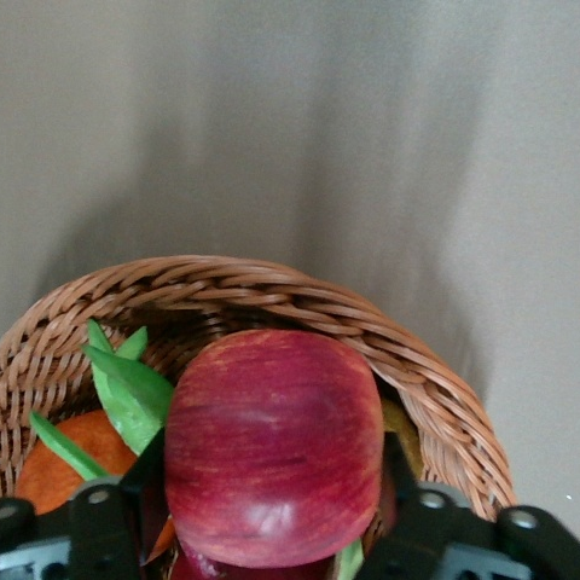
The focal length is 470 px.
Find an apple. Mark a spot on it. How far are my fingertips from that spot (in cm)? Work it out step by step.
Where the fingertips would meet: at (277, 471), depth: about 16.4 cm
Apple: at (274, 465), depth: about 12.1 cm
Forward = object depth - fingertip depth = 12.1 - 16.4 = -4.3 cm
Right of the fingertips: about 0.2 cm
Down from the fingertips: about -1.8 cm
Distance = sqrt(forward^2 + right^2 + down^2) = sqrt((-4.3)^2 + 0.2^2 + (-1.8)^2) = 4.7 cm
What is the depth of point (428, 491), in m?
0.12
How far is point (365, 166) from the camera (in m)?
0.21
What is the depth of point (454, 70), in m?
0.19
